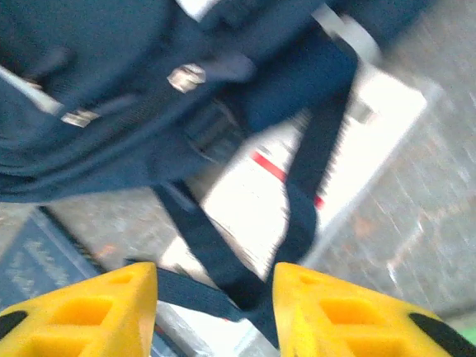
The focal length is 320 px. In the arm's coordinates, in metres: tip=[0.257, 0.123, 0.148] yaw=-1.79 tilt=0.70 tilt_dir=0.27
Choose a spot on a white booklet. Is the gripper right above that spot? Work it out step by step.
White booklet: at (277, 179)
Where the gripper would land: (285, 238)
Offset right in the image ~ -0.004 m
Offset up in the image ~ 0.038 m
Image right, in the arm's axes = (cos(yaw), sin(yaw)) = (cos(-1.79), sin(-1.79)) = (-0.217, -0.976)
Image up, in the arm's axes = (-sin(yaw), cos(yaw)) = (0.976, -0.217)
Move = offset right * image right + offset up * image up = -0.004 * (-0.217, -0.976) + 0.038 * (0.976, -0.217) = (0.038, -0.004) m
Target = tip + move = (0.257, 0.123) + (0.038, -0.004) = (0.295, 0.119) m
Length of the move = sqrt(0.038**2 + (-0.004)**2) = 0.038 m
Lined up (within 0.02 m)? 0.038 >= 0.02, so no
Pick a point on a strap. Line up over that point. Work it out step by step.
Strap: at (299, 201)
Where the gripper would land: (285, 238)
Offset right in the image ~ 0.010 m
Offset up in the image ~ 0.023 m
Image right, in the arm's axes = (cos(yaw), sin(yaw)) = (cos(-1.79), sin(-1.79)) = (-0.217, -0.976)
Image up, in the arm's axes = (-sin(yaw), cos(yaw)) = (0.976, -0.217)
Move = offset right * image right + offset up * image up = 0.010 * (-0.217, -0.976) + 0.023 * (0.976, -0.217) = (0.020, -0.015) m
Target = tip + move = (0.257, 0.123) + (0.020, -0.015) = (0.277, 0.108) m
Length of the move = sqrt(0.020**2 + (-0.015)**2) = 0.025 m
Lined up to begin with (within 0.02 m)? 0.025 >= 0.02, so no
